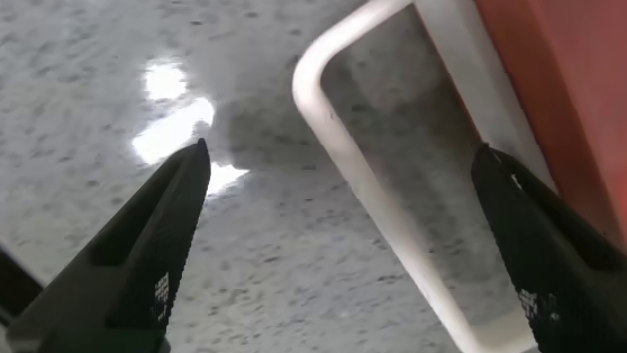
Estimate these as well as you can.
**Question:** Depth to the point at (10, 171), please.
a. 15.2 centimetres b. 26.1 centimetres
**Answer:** a.

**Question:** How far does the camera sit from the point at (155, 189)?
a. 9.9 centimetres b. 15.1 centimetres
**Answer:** a.

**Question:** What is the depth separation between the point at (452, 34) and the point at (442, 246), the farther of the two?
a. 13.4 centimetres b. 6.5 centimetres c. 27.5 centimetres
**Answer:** b.

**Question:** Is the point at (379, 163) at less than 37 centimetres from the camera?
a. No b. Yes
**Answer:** b.

